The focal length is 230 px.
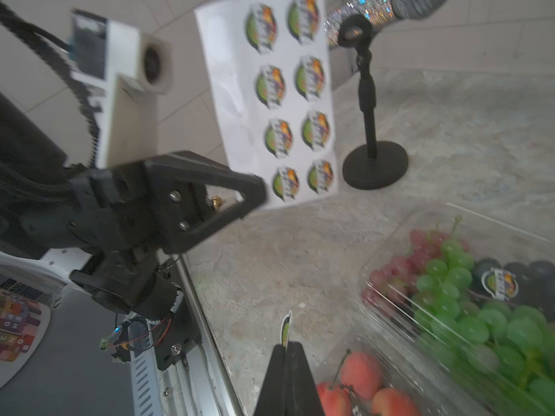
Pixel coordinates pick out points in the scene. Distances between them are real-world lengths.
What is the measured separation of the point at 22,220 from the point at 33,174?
0.122ft

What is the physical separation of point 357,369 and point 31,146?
328mm

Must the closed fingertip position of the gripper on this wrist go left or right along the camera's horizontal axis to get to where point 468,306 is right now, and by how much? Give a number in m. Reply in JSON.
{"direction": "right", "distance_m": 0.162}

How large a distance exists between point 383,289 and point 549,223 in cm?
22.6

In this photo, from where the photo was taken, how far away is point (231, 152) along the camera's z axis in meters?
0.17

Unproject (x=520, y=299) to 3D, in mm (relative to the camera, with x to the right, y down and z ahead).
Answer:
(207, 72, 187)

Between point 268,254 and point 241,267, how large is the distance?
0.175ft

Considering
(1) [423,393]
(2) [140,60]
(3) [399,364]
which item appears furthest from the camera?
(3) [399,364]

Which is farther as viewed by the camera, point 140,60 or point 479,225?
point 479,225

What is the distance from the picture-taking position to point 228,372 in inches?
12.15

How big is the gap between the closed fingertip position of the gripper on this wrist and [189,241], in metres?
0.12

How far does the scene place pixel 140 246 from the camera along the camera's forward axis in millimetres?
175

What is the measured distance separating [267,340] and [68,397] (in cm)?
36.4

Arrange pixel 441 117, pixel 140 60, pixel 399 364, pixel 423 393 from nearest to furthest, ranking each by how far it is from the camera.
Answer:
pixel 140 60, pixel 423 393, pixel 399 364, pixel 441 117

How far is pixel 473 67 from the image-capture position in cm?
51.7

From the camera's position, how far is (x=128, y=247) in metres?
0.17

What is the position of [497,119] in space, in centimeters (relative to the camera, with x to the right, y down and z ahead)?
(38.2, -14.3, 40.0)

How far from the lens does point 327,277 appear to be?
338 mm

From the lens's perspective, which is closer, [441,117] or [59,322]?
[441,117]

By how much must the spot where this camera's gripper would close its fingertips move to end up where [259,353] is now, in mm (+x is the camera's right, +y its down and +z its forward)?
(-28, 129, 216)

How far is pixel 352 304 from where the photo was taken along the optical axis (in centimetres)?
29.9

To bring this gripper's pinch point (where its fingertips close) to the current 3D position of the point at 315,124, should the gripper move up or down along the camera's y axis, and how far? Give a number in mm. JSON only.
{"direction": "up", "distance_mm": 107}

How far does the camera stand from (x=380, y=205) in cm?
38.4

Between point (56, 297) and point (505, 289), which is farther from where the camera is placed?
point (56, 297)

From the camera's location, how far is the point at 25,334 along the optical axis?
0.48 m

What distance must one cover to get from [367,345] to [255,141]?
24.8 cm

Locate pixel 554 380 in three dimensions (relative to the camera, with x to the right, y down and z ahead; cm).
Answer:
(19.5, 11.3, 15.1)
